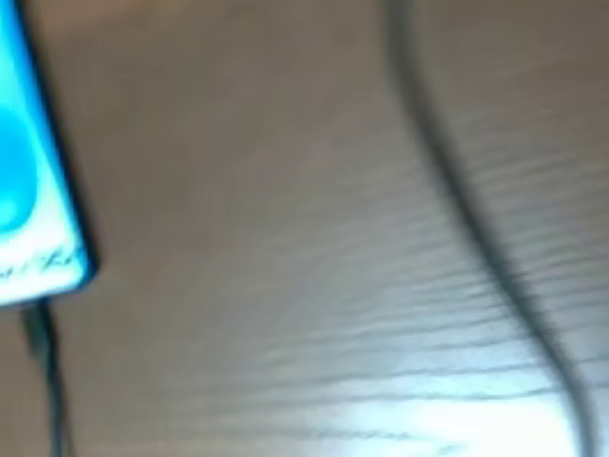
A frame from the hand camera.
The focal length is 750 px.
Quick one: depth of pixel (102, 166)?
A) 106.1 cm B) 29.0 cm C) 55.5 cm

B) 29.0 cm

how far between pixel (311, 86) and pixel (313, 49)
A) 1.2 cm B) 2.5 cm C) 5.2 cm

A) 1.2 cm

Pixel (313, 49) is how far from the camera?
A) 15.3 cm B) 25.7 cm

B) 25.7 cm

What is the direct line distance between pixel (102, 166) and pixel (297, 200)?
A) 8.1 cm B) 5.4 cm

A) 8.1 cm

